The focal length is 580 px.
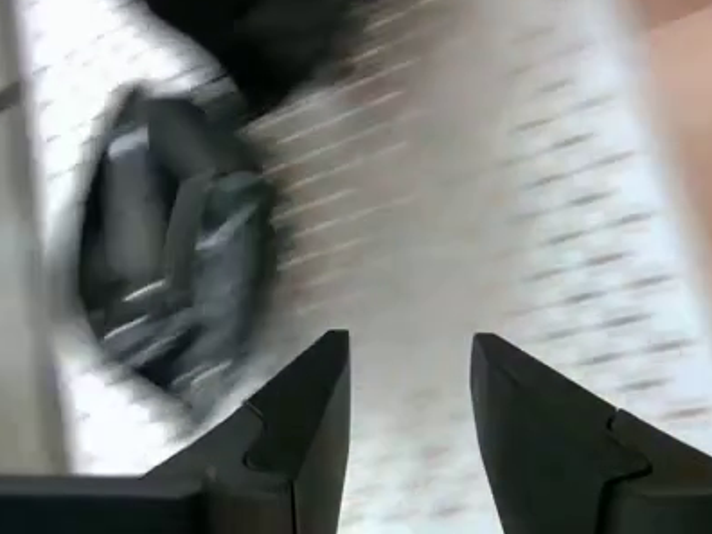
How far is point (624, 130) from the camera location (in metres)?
0.145

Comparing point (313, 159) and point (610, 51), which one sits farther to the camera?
point (313, 159)

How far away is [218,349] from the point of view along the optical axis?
0.168 m

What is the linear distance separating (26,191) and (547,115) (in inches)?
78.36

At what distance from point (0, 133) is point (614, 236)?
7.144 ft

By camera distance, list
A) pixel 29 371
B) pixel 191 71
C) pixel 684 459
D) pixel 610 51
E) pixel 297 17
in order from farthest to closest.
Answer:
pixel 29 371 > pixel 191 71 > pixel 297 17 > pixel 610 51 > pixel 684 459

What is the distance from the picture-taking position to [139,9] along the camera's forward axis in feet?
0.576

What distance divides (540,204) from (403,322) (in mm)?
50

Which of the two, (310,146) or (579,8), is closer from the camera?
(579,8)

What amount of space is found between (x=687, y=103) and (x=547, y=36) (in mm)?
146

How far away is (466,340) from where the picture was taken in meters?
0.160

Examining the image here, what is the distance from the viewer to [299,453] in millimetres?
62

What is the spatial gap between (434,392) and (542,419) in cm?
8.9

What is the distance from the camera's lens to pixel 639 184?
0.468 ft

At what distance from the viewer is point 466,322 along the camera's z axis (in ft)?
0.525

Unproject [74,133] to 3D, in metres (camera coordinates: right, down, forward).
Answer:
(-0.114, -0.054, 0.237)

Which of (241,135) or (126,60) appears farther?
(126,60)

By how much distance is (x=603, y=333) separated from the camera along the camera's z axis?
0.473ft

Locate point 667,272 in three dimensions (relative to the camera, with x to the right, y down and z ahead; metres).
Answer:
(0.075, 0.001, 0.139)

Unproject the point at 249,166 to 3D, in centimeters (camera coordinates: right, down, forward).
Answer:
(-3.1, -2.9, 17.0)

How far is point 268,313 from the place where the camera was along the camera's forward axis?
0.619 ft

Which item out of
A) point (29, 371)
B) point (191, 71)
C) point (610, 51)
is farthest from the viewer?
point (29, 371)

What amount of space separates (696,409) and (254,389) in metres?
0.125
